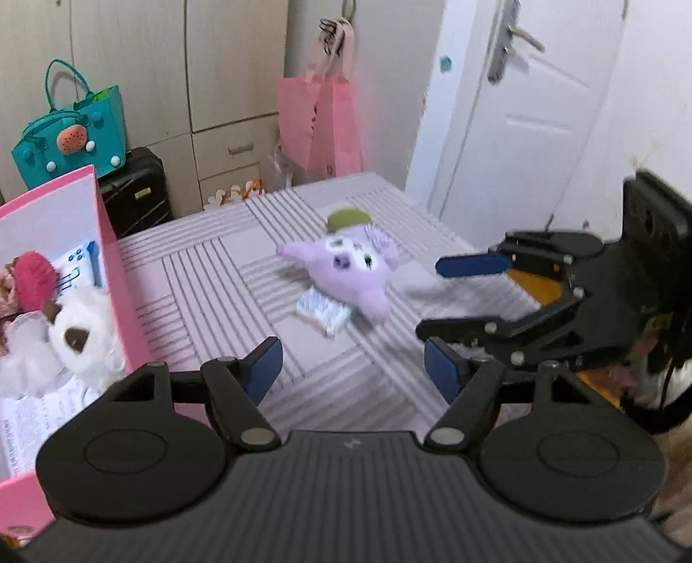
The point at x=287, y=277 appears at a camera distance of 31.8 centimetres.
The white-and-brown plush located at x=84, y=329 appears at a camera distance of 16.3 centimetres.
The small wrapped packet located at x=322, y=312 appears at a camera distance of 26.5 centimetres.
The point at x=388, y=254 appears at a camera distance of 29.9 centimetres.
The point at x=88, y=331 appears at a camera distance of 16.4 centimetres.
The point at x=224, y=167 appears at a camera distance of 106.0 centimetres.
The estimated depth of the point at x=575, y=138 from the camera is 91.2 centimetres.
